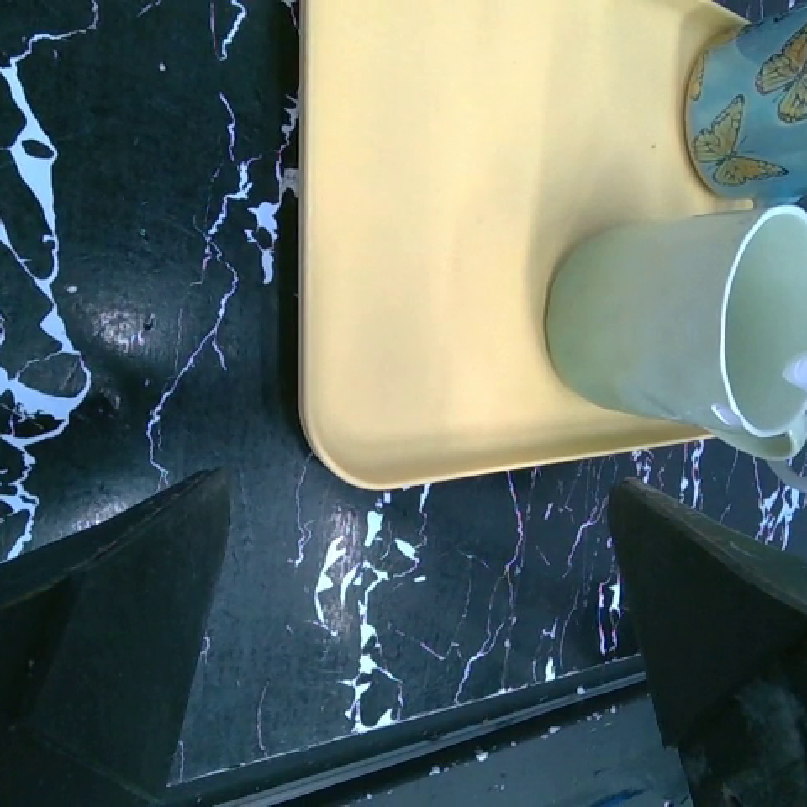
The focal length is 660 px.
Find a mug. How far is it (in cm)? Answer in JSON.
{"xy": [691, 320], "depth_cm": 23.0}
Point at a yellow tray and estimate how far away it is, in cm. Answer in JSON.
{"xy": [483, 133], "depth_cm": 26.2}
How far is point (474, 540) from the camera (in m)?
0.29
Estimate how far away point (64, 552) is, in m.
0.10
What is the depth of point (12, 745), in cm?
7.0
